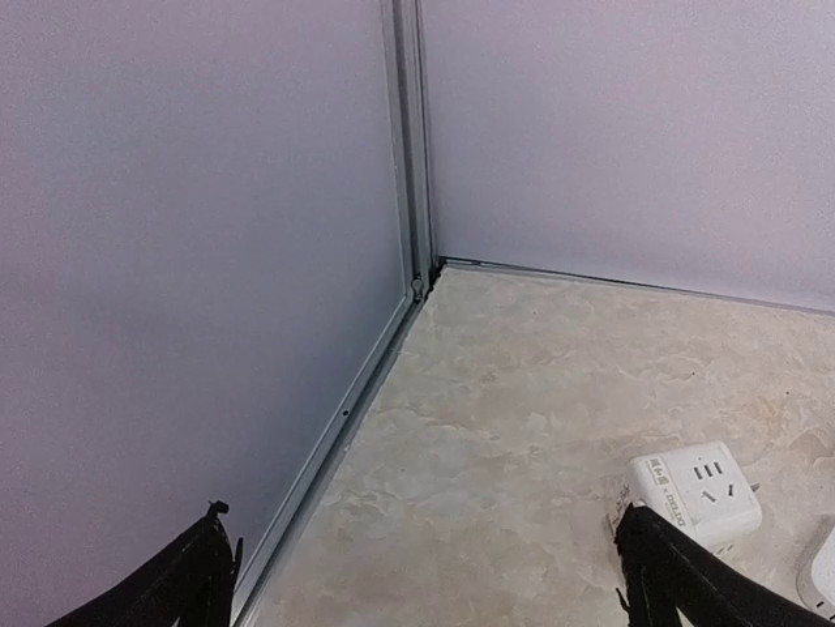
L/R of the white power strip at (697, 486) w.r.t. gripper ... right
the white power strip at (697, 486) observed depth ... 17.9 cm
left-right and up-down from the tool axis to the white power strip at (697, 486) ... 12.9 cm to the right and 6.4 cm down
